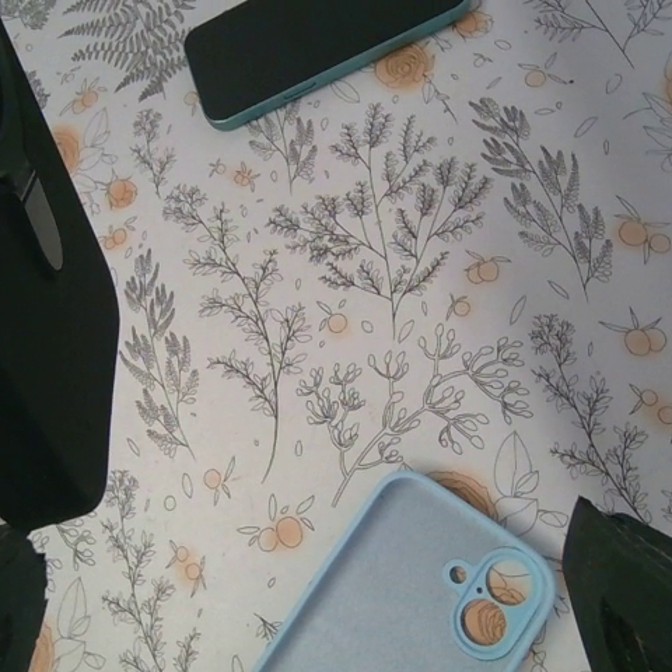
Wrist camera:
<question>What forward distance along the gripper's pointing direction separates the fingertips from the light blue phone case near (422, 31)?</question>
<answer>26.7 cm</answer>
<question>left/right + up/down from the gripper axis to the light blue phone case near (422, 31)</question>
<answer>right: 5.0 cm; up: 8.3 cm</answer>
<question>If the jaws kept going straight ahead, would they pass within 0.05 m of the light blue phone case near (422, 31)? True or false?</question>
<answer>false</answer>
